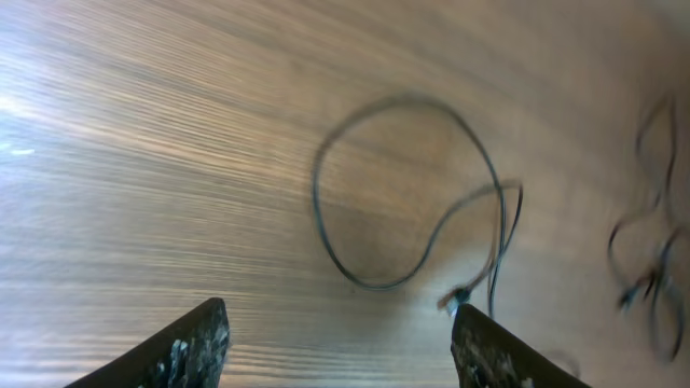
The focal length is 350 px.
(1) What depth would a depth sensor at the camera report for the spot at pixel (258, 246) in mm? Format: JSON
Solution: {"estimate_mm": 265}
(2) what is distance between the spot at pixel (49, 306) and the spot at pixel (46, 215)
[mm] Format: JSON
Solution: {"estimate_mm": 55}
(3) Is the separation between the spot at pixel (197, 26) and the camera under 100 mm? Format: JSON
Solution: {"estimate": false}
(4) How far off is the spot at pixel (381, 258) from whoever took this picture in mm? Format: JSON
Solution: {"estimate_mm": 314}
